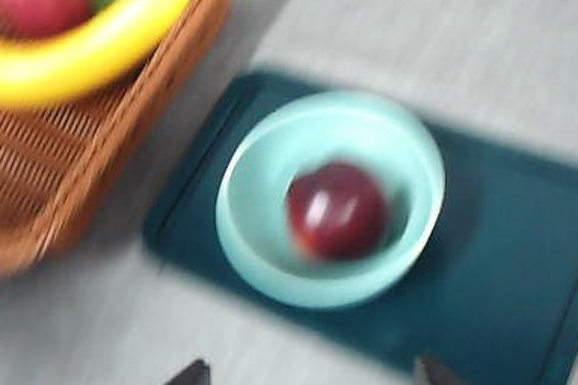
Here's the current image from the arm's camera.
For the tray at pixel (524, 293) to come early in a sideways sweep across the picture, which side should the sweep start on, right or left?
right
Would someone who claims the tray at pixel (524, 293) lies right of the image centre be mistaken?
no
